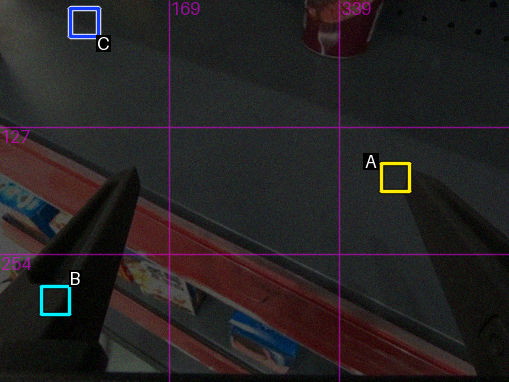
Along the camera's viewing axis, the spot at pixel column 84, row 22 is 39.5 cm out.
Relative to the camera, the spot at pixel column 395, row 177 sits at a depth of 27.7 cm.
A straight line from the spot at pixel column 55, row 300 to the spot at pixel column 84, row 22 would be 42.1 cm long.
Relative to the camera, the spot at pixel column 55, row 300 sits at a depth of 7.1 cm.
